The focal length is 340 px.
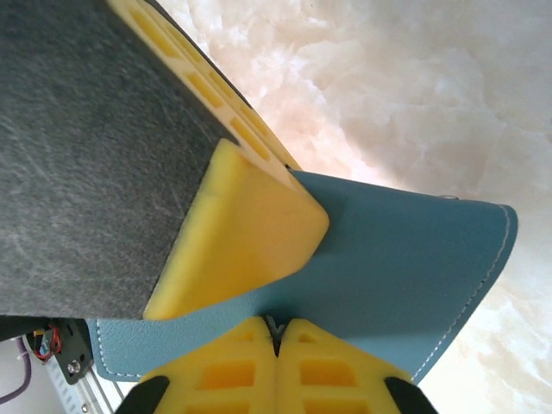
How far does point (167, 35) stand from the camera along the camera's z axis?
64mm

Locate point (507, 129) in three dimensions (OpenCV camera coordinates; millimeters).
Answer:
(114, -40, 165)

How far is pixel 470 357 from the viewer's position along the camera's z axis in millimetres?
179

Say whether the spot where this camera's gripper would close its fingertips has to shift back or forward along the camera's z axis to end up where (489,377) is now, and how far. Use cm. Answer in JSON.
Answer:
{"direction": "forward", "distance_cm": 8.2}

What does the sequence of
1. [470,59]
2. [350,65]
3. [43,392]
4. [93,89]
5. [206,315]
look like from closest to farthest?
[93,89] → [206,315] → [470,59] → [350,65] → [43,392]

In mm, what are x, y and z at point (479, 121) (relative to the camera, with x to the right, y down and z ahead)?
(103, -46, 171)

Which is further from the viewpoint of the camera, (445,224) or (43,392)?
(43,392)

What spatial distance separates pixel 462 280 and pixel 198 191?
0.075 meters

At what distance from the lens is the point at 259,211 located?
58 mm

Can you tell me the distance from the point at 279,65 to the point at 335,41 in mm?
41

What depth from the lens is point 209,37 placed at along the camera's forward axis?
260 millimetres

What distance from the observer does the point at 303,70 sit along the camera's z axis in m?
0.221

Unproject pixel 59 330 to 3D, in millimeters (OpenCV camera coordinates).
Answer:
(-251, 139, 388)

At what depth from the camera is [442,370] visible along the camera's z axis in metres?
0.187

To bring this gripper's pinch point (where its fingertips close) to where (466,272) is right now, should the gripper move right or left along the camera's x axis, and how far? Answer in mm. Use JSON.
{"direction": "right", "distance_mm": 49}

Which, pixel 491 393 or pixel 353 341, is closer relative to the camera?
pixel 353 341

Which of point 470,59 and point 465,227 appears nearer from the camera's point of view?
point 465,227

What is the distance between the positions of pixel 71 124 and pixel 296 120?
0.627ft

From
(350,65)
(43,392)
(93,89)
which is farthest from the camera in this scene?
(43,392)

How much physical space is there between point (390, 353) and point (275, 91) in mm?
184

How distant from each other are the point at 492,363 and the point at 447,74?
153mm

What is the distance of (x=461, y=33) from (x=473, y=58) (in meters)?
0.015

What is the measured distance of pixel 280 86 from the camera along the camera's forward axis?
23.0 centimetres

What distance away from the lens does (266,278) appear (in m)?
0.073

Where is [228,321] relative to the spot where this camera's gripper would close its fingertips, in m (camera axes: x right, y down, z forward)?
(-0.014, -0.005, 0.001)

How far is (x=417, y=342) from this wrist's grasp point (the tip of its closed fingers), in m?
0.042

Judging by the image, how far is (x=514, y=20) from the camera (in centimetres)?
16.1
